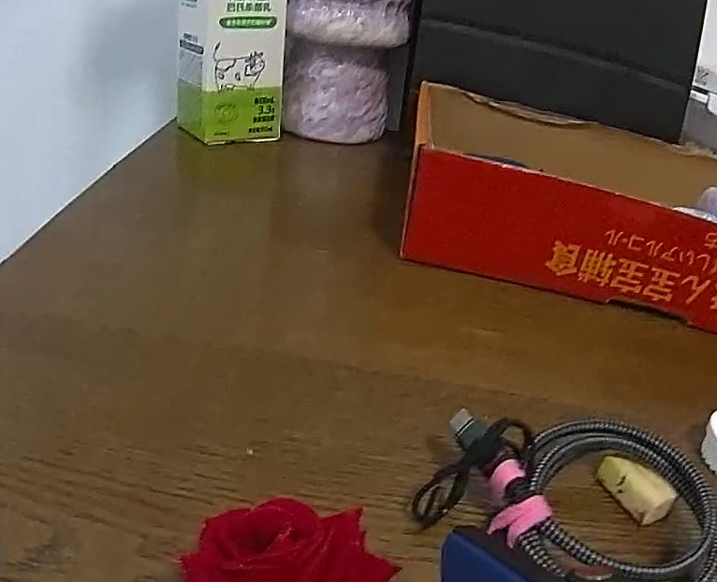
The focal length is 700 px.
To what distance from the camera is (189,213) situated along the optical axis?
1.425 ft

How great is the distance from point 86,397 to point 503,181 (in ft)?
0.809

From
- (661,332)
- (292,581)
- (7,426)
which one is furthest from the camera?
(661,332)

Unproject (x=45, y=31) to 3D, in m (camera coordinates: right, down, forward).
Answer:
(-0.336, -0.302, 0.691)

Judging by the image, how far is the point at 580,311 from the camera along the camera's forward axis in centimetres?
39.8

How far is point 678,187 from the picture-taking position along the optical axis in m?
0.586

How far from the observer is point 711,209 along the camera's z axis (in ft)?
1.450

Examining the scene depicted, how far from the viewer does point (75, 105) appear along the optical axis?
0.730 meters

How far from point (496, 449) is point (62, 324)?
0.200 m

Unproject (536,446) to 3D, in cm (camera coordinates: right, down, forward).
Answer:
(6.6, 5.5, 24.4)

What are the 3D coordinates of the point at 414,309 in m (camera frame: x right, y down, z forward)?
(0.029, 0.009, 0.364)

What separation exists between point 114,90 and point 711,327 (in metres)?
0.632

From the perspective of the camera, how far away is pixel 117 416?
0.827 ft

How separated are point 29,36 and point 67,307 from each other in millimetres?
535

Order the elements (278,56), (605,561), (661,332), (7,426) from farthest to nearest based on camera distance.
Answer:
(278,56)
(661,332)
(7,426)
(605,561)

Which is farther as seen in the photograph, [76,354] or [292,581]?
[76,354]

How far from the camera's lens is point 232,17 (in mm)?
527

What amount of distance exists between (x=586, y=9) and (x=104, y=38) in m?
0.493

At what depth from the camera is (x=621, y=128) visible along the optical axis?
0.585 m

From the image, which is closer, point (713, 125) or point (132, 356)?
point (132, 356)

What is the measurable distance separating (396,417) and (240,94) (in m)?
0.372

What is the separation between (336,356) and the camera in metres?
0.313
